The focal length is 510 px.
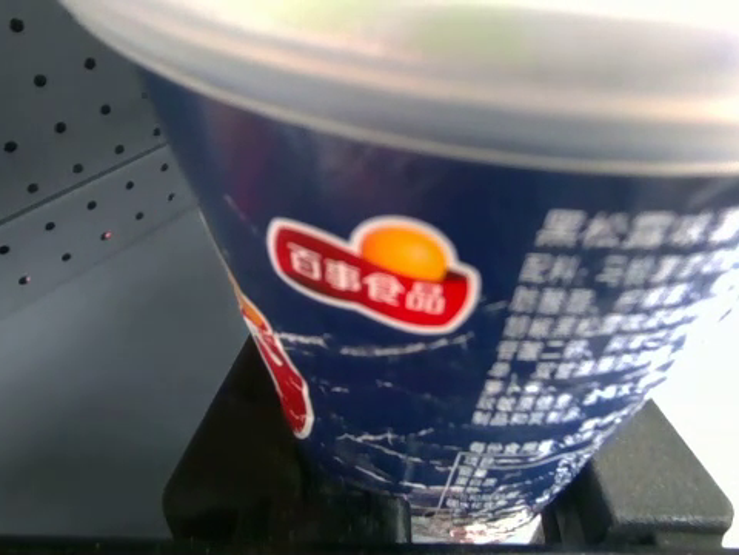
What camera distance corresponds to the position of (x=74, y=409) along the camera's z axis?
0.329 meters

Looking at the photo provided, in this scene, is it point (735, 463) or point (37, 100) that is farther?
point (735, 463)

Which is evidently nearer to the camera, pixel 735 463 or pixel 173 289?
pixel 173 289

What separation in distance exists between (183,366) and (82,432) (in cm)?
8.1

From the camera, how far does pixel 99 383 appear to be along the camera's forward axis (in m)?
0.339

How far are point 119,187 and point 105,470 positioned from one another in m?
0.200

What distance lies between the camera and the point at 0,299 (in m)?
0.271

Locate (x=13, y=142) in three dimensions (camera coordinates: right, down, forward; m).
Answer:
(-0.168, -0.064, 0.239)

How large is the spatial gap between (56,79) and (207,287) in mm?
184

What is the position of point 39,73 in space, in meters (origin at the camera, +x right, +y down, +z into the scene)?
(-0.151, -0.093, 0.231)

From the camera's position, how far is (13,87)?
0.225 meters

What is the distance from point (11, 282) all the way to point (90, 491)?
0.161 metres

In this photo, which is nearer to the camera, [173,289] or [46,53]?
[46,53]

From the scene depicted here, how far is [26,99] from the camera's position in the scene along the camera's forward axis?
0.762ft

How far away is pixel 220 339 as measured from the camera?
1.351ft

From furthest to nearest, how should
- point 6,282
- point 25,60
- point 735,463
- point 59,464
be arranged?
point 735,463, point 59,464, point 6,282, point 25,60

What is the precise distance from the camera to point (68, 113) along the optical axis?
251 mm

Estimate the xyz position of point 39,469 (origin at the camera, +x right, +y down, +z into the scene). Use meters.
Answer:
(-0.209, 0.121, 0.316)

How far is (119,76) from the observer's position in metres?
0.262

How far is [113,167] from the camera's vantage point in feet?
0.943

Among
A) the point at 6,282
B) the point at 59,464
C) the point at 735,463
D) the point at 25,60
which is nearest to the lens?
the point at 25,60

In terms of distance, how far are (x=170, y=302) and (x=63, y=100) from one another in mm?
160

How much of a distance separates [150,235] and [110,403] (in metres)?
0.121
